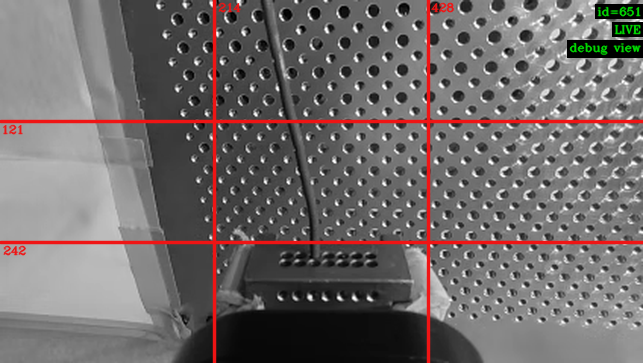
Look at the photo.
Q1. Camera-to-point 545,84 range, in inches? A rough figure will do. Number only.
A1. 12

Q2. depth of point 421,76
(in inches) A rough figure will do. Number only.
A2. 13

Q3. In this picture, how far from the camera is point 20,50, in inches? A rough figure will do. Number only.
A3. 14

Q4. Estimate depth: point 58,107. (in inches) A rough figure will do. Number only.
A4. 15

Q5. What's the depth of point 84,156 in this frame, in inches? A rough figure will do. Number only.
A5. 16

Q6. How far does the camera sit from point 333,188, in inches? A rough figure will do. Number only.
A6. 15

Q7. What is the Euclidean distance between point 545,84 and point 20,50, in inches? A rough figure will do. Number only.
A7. 15

